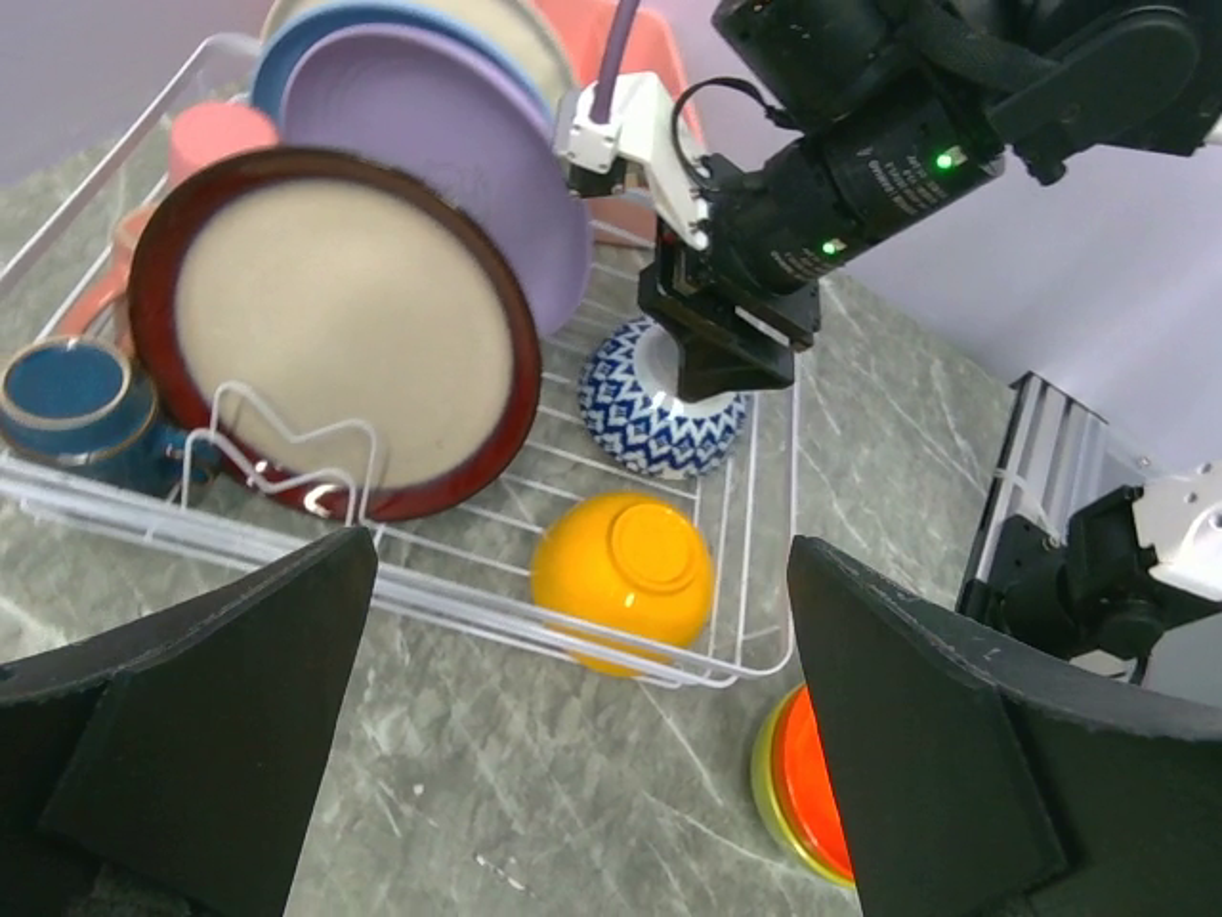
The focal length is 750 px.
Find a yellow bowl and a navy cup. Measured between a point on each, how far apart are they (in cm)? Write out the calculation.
Yellow bowl: pixel (621, 574), depth ≈ 39.8 cm
Navy cup: pixel (67, 392), depth ≈ 32.6 cm
Gap in the image plane ≈ 26.1 cm
Depth gap = 39.8 - 32.6 = 7.2 cm
Total distance = √(gap in the image plane² + depth gap²) = √(26.1² + 7.2²) = 27.1 cm
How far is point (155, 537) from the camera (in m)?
0.408
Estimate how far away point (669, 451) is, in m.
0.467
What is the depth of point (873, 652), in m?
0.103
